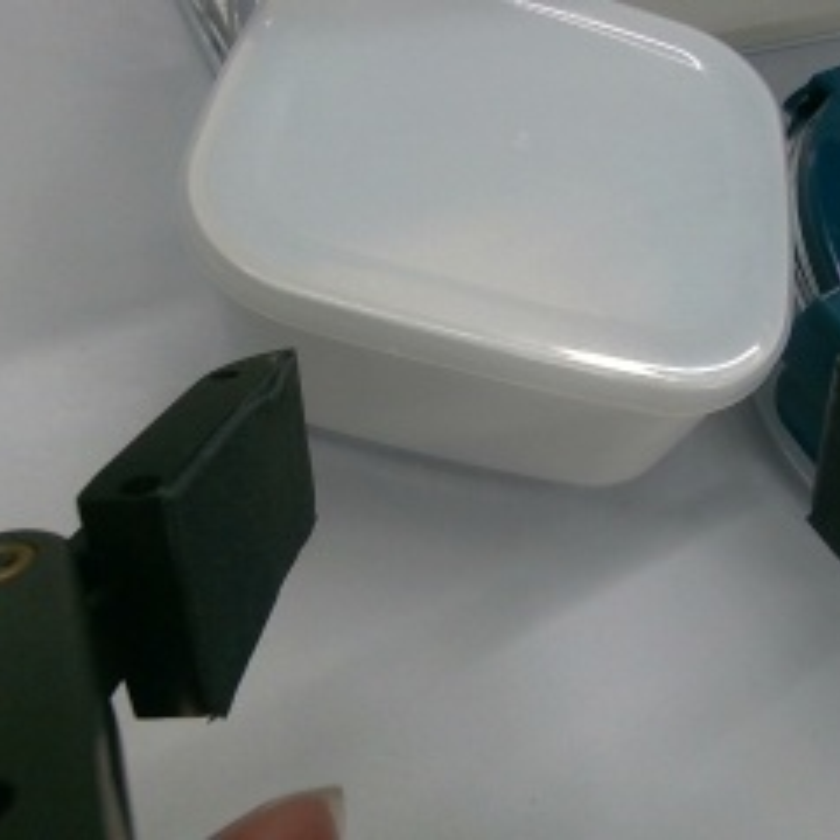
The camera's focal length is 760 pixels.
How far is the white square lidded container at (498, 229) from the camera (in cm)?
15.4
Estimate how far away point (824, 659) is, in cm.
19.1
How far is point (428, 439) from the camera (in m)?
0.17
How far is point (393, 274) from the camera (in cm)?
13.9
